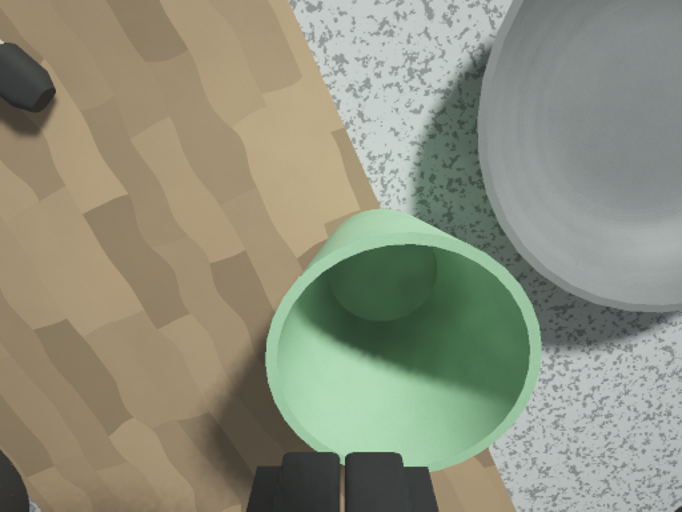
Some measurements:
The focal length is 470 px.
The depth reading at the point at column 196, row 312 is 20 centimetres.
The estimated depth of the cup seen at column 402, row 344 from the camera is 18 centimetres.
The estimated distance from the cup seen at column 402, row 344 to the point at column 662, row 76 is 14 centimetres.
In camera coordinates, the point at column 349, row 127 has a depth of 18 centimetres.
